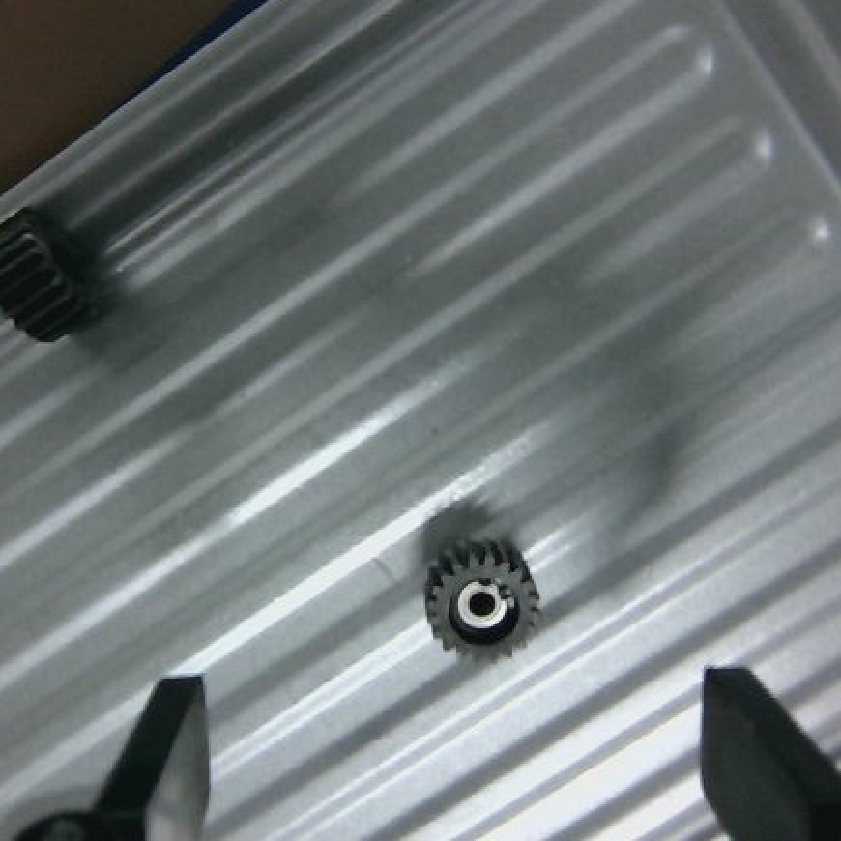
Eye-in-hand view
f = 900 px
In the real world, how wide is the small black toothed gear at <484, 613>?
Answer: 0.021 m
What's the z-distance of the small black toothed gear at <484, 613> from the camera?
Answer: 0.174 m
